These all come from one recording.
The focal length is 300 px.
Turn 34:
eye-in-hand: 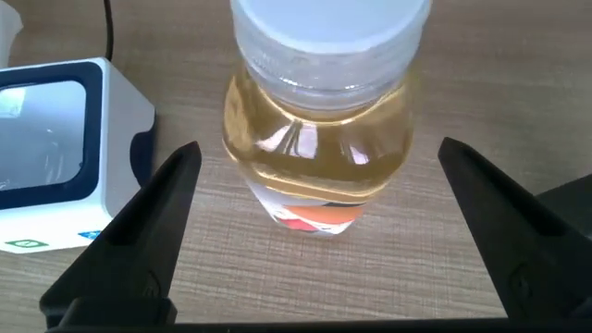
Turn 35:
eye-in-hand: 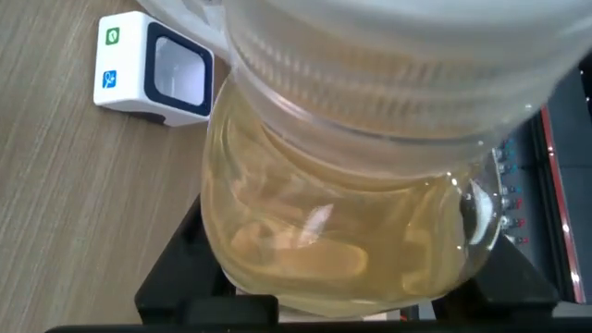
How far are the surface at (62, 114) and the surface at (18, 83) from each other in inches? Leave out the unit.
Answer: 1.6
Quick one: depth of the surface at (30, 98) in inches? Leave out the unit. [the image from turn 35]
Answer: 10.2
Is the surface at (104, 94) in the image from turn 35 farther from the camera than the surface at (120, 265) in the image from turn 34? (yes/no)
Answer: yes
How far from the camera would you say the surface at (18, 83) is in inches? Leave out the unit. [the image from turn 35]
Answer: 9.9
